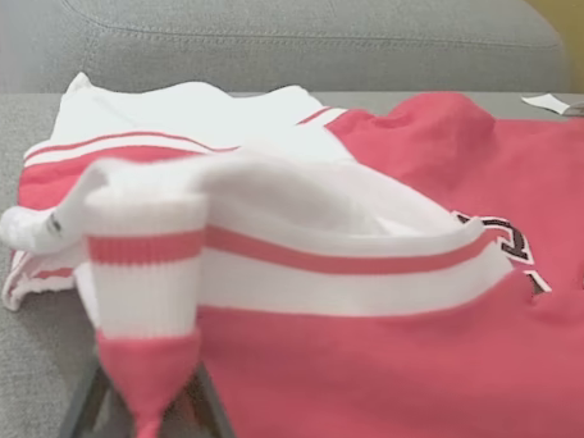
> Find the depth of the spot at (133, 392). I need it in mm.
Roughly 78 millimetres
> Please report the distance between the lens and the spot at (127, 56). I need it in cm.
Roughly 52.9 centimetres
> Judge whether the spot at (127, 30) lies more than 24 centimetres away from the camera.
Yes
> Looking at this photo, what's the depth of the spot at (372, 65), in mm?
Roughly 626 millimetres
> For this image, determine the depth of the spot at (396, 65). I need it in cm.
Roughly 63.8 centimetres
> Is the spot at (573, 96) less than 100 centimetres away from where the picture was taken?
Yes
